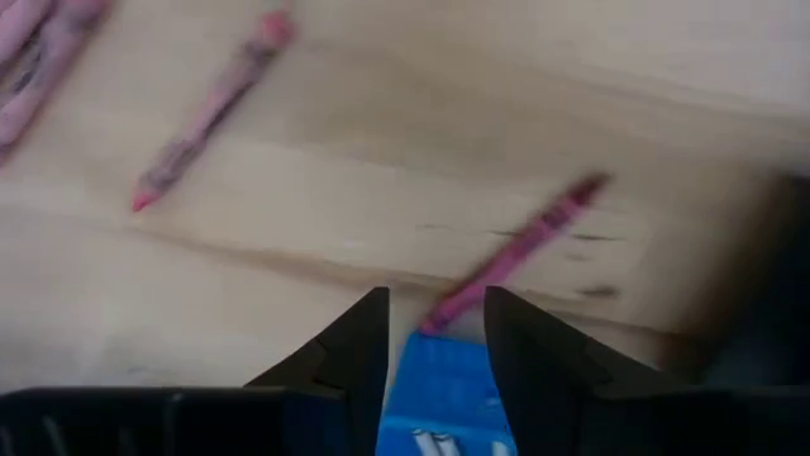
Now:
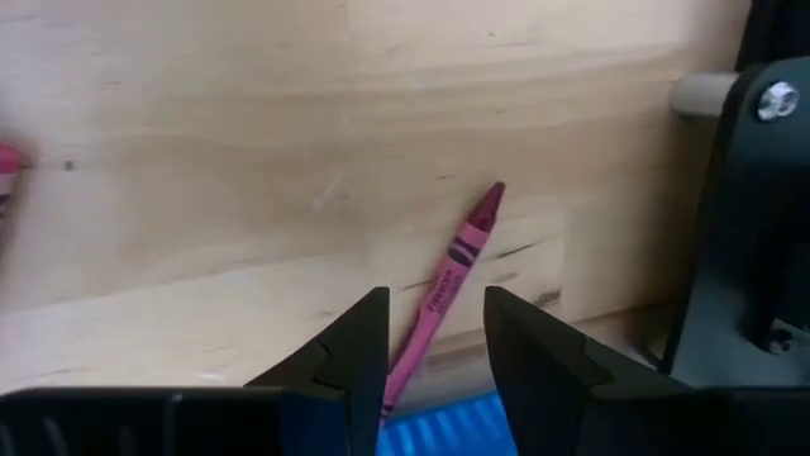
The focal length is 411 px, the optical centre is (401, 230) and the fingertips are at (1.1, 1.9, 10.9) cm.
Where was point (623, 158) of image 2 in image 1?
[721, 199]
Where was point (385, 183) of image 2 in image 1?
[519, 141]
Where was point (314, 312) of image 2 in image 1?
[420, 223]
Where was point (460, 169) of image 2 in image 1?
[581, 152]
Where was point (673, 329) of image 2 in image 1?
[700, 369]
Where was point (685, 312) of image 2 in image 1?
[717, 358]
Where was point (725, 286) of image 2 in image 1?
[764, 348]
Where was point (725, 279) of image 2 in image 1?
[765, 342]
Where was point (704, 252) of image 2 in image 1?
[753, 307]
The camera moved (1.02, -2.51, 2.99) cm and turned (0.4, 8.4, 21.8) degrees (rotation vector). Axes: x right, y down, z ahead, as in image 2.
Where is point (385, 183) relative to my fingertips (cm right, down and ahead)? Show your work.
Match in image 1: (519, 141)
Lens distortion: small
Corrected for the turn = (519, 141) rotated by (-0.4, -8.4, -21.8) degrees = (418, 121)
Parallax in y = 121 - 183 = -62 px
Pixels from centre = 121 - 230 = -109 px
Depth = (focal length × move down - pixels from centre × move ahead) / parallax = (411 × (-2.51) - (-109) × 2.99) / (-62) = (-1031.61 - (-325.91)) / (-62) = -705.7 / (-62) = 11.4 cm
Right of the camera = (x - centre x) × depth / focal length = (385 - 401) × 11.4 / 411 = -0.4 cm
Down from the camera = (y - centre y) × depth / focal length = (183 - 230) × 11.4 / 411 = -1.3 cm
From the fingertips = (right, down, depth) - fingertips = (-0.4, -1.3, 11.4) - (1.1, 1.9, 10.9) = (-1.5, -3.2, 0.5) cm
Between the fingers? no
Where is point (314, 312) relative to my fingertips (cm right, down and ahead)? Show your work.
Match in image 1: (420, 223)
Lens distortion: small
Corrected for the turn = (420, 223) rotated by (-0.4, -8.4, -21.8) degrees = (358, 231)
Parallax in y = 231 - 312 = -81 px
Pixels from centre = 231 - 230 = 1 px
Depth = (focal length × move down - pixels from centre × move ahead) / parallax = (411 × (-2.51) - 1 × 2.99) / (-81) = (-1031.61 - 2.99) / (-81) = -1034.6 / (-81) = 12.8 cm
Right of the camera = (x - centre x) × depth / focal length = (314 - 401) × 12.8 / 411 = -2.7 cm
Down from the camera = (y - centre y) × depth / focal length = (312 - 230) × 12.8 / 411 = 2.6 cm
From the fingertips = (right, down, depth) - fingertips = (-2.7, 2.6, 12.8) - (1.1, 1.9, 10.9) = (-3.8, 0.7, 1.9) cm
Between the fingers? maybe
